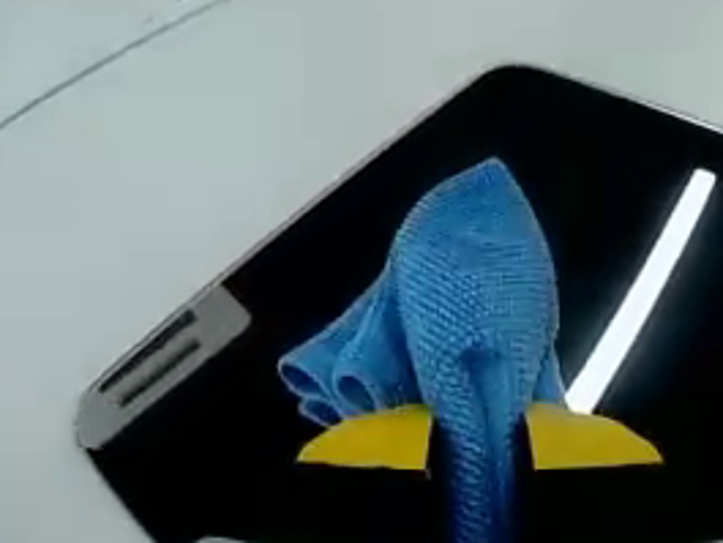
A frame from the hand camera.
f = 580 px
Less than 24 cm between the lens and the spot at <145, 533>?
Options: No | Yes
Yes

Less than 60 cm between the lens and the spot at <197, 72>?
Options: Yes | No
Yes

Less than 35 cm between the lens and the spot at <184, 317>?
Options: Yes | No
Yes

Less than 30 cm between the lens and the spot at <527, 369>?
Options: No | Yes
Yes

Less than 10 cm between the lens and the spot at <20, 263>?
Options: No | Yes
No

